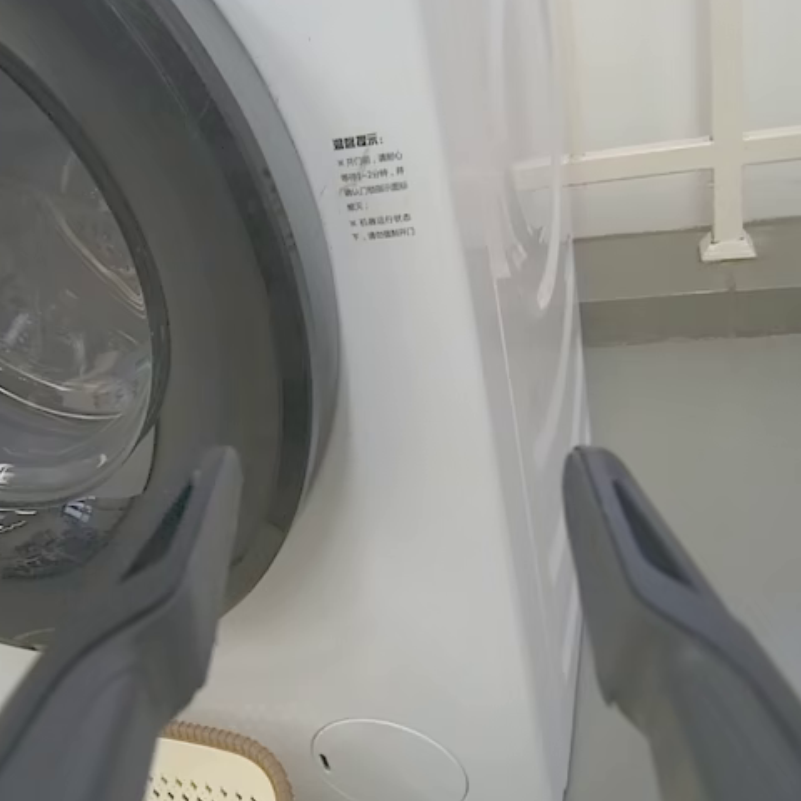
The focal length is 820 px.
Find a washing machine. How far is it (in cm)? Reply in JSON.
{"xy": [0, 49], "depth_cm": 31.8}
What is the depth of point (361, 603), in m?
0.444
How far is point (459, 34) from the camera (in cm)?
33.4
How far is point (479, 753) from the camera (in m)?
0.480
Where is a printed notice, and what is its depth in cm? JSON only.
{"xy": [371, 161], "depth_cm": 32.2}
